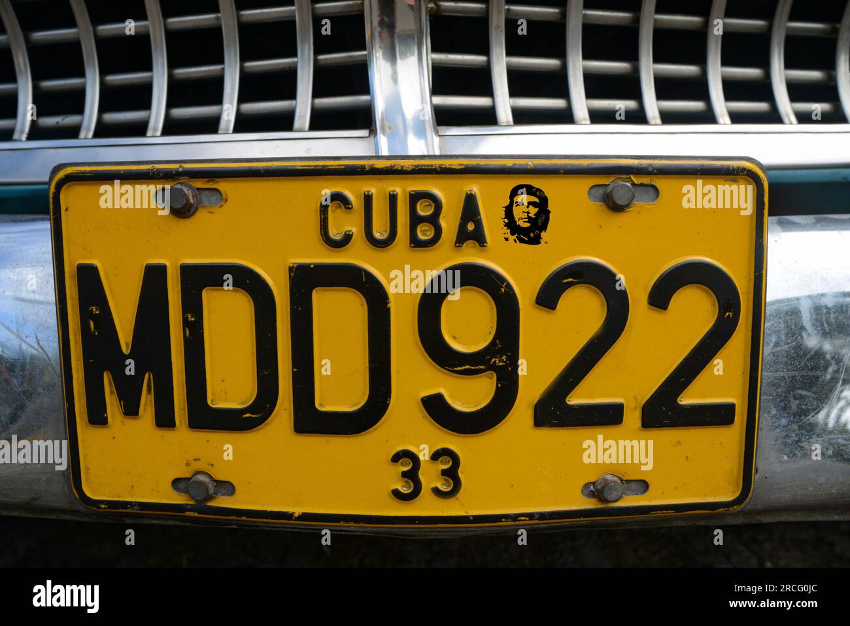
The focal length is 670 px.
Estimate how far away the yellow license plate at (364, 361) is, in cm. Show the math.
Edges: (58, 330), (765, 330)
Real size ~ 29.5 cm
Size in the image = 765 - 58 = 707 px
Depth = focal length * real size / size in the image = 670 * 29.5 / 707 = 28.0 cm
